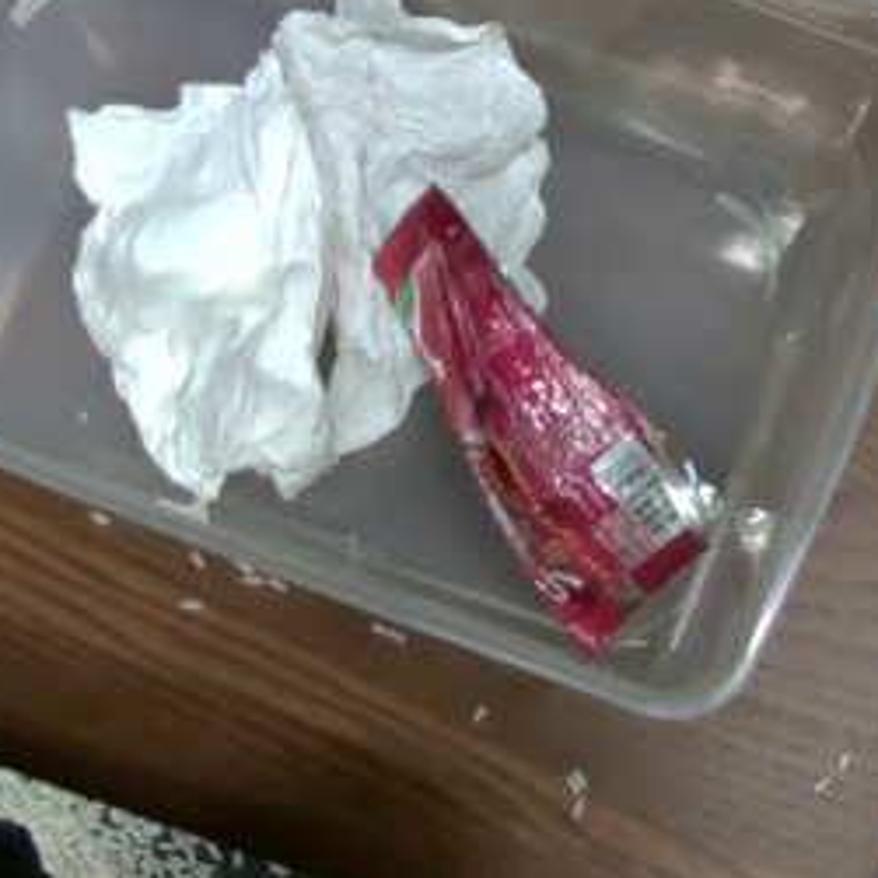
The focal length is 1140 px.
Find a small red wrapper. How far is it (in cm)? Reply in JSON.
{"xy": [596, 501], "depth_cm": 34.4}
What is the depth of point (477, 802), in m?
0.350
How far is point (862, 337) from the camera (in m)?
0.271
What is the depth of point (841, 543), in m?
0.364
